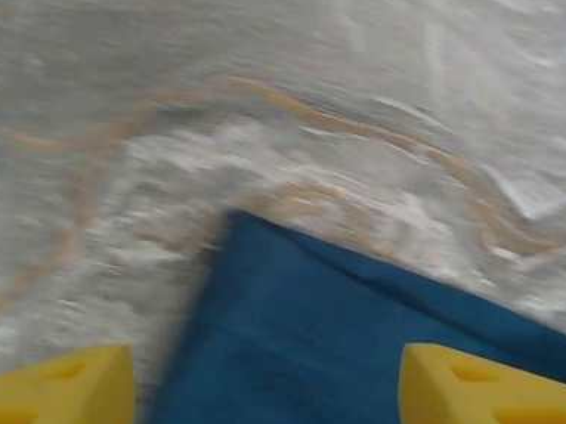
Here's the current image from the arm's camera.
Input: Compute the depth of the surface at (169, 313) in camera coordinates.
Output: In camera coordinates, the surface at (169, 313) has a depth of 0.144 metres.
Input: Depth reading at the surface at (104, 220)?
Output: Measured from the camera, the surface at (104, 220) is 0.139 metres away.
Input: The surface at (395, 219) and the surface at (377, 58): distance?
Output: The vector from the surface at (395, 219) to the surface at (377, 58) has a length of 0.044 metres.
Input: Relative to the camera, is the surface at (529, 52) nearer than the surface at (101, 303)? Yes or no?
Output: No
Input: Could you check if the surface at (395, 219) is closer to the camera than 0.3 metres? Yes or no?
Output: Yes
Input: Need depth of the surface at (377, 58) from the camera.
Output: The range from the camera to the surface at (377, 58) is 0.156 metres.
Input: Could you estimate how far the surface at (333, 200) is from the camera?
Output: The surface at (333, 200) sits 0.154 metres from the camera.
